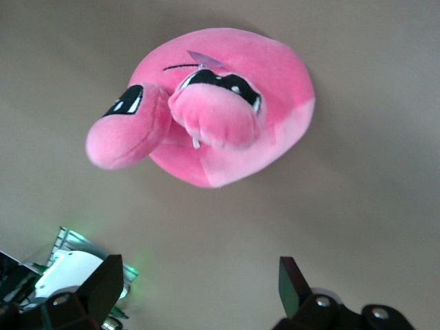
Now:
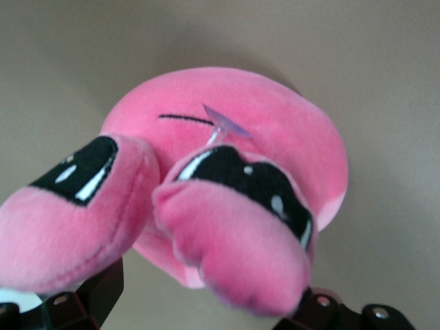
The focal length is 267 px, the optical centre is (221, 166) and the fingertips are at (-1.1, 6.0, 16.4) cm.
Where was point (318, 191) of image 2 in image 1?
[283, 98]
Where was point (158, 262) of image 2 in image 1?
[184, 172]
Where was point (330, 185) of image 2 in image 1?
[294, 95]
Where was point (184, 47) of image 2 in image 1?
[171, 23]
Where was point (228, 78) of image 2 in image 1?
[205, 35]
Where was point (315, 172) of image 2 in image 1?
[278, 85]
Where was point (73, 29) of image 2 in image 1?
[83, 32]
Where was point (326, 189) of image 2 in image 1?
[291, 97]
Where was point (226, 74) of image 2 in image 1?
[203, 33]
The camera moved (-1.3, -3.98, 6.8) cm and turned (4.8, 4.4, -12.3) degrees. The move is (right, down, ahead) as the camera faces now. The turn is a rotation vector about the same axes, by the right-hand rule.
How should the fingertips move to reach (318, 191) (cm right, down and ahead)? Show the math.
Same point in image 1: (283, 98)
Lens distortion: small
With the camera's turn undone = (283, 98) rotated by (-4.8, -4.4, 12.3) degrees = (271, 134)
Disparity in y = 134 − 191 = -57 px
Pixels from centre = 134 − 166 = -32 px
Depth = (focal length × move down − pixels from centre × move ahead) / disparity = (267 × (-3.98) − (-32) × 6.8) / (-57) = (-1062.66 − (-217.6)) / (-57) = -845.06 / (-57) = 14.8 cm
Right of the camera = (x − centre x) × depth / focal length = (318 − 221) × 14.8 / 267 = 5.4 cm
Down from the camera = (y − centre y) × depth / focal length = (191 − 166) × 14.8 / 267 = 1.4 cm
Offset = (right, down, depth) − fingertips = (5.4, 1.4, 14.8) − (-1.1, 6.0, 16.4) = (6.5, -4.6, -1.6) cm
Between the fingers? no
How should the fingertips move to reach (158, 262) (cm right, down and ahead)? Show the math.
Same point in image 1: (184, 172)
Lens distortion: small
With the camera's turn undone = (184, 172) rotated by (-4.8, -4.4, 12.3) degrees = (160, 184)
Disparity in y = 184 − 262 = -78 px
Pixels from centre = 184 − 166 = 18 px
Depth = (focal length × move down − pixels from centre × move ahead) / disparity = (267 × (-3.98) − 18 × 6.8) / (-78) = (-1062.66 − 122.4) / (-78) = -1185.06 / (-78) = 15.2 cm
Right of the camera = (x − centre x) × depth / focal length = (158 − 221) × 15.2 / 267 = -3.6 cm
Down from the camera = (y − centre y) × depth / focal length = (262 − 166) × 15.2 / 267 = 5.5 cm
Offset = (right, down, depth) − fingertips = (-3.6, 5.5, 15.2) − (-1.1, 6.0, 16.4) = (-2.5, -0.5, -1.2) cm
Between the fingers? maybe
